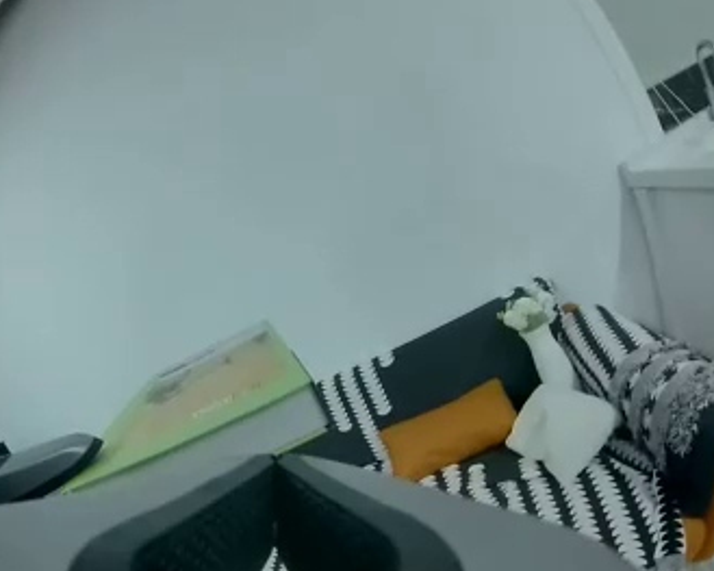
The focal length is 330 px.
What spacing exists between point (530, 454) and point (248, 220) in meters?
0.74

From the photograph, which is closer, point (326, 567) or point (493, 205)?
point (326, 567)

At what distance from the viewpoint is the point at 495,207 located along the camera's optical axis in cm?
69.8

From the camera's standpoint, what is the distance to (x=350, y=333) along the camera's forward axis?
0.74m

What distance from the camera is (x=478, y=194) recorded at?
2.272 ft

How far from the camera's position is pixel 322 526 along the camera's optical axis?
0.07 m

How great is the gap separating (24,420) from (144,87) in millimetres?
1292

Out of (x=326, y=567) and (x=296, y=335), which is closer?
(x=326, y=567)

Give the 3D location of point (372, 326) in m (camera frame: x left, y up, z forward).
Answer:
(-0.035, -0.092, 0.743)

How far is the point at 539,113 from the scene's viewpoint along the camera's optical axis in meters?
0.66

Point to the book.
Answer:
[196, 394]

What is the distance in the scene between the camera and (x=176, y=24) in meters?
0.59

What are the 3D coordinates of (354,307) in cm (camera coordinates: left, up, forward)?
(0.4, -4.8, 73.4)

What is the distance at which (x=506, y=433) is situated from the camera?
0.62 m

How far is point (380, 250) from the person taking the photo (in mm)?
713

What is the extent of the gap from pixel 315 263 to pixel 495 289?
1.325ft

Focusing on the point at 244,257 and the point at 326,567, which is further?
the point at 244,257

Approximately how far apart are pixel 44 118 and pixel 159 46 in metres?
0.41
